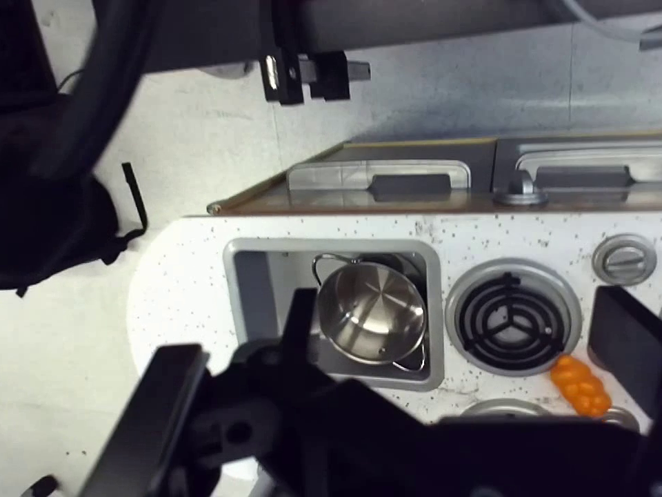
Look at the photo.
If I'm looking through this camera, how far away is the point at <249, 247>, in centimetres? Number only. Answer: 59.2
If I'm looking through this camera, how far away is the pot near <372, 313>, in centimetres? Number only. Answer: 58.7
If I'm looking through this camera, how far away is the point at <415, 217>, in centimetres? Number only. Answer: 51.2
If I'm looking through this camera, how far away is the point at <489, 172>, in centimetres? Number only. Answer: 64.9
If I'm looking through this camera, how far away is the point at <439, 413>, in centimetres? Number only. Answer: 58.7
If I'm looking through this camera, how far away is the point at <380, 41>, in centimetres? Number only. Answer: 34.6
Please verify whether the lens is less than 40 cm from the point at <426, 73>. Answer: no
